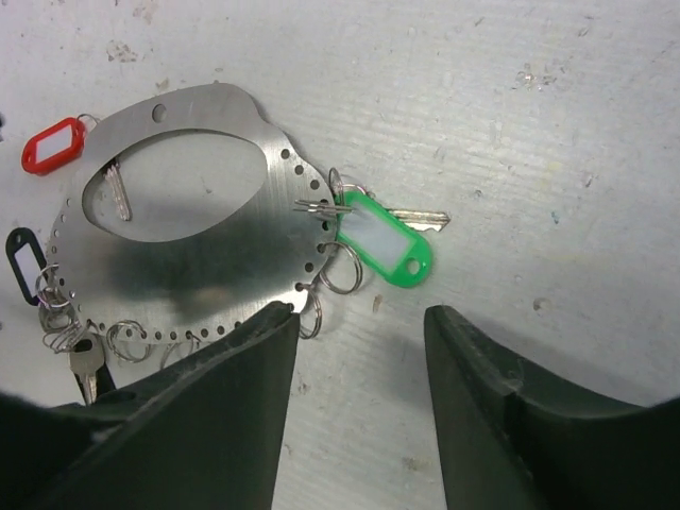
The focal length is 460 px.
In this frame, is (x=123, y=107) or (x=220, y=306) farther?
(x=123, y=107)

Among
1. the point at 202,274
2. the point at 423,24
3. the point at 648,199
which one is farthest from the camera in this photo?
the point at 202,274

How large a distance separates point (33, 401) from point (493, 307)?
26.7 cm

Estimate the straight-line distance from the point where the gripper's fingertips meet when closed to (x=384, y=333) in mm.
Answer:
41

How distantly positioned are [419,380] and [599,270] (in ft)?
0.257

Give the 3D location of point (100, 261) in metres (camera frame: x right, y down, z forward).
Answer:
(-0.125, 0.004, 0.249)

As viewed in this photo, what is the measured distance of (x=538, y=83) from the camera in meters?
0.160

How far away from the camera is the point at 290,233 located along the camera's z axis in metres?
0.202

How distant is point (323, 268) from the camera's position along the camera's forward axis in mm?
198

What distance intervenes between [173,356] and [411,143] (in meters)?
0.155

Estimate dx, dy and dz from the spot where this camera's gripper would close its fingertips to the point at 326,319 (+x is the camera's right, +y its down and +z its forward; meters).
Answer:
(-0.012, 0.009, 0.048)

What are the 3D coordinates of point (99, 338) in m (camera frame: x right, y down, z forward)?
(-0.129, 0.045, 0.255)

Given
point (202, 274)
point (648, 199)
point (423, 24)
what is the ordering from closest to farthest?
point (648, 199)
point (423, 24)
point (202, 274)

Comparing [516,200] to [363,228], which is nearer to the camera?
[516,200]

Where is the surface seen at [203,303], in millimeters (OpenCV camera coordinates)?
(-64, 23, 224)

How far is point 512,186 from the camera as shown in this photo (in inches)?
6.49

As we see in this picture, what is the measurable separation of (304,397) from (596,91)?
165mm

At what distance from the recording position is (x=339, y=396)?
19.5 centimetres

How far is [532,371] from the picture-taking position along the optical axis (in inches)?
3.37

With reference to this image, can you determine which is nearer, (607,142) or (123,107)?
(607,142)

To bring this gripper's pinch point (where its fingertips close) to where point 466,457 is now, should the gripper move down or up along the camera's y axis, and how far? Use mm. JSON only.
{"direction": "down", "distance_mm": 21}

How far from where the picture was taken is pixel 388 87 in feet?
0.603

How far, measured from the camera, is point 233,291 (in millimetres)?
216

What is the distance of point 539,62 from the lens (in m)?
0.160

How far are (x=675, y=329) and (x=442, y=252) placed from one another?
0.268 feet

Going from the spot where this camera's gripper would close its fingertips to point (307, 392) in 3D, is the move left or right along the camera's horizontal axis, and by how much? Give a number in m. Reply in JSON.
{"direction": "left", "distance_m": 0.020}

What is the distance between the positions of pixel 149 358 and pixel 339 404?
107 mm
